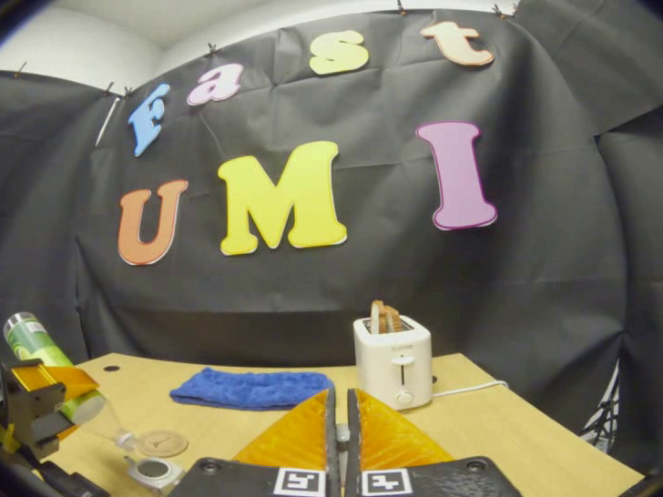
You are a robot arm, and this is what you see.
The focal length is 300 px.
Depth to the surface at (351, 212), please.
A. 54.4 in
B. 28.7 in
B. 28.7 in
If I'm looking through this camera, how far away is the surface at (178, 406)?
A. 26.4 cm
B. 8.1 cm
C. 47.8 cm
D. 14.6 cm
C. 47.8 cm
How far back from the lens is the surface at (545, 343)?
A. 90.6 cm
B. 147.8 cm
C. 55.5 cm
C. 55.5 cm
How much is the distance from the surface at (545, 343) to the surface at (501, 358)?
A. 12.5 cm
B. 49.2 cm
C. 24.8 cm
A. 12.5 cm
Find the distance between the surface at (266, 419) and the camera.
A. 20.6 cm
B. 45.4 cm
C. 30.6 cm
B. 45.4 cm
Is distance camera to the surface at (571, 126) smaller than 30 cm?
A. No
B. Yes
A. No
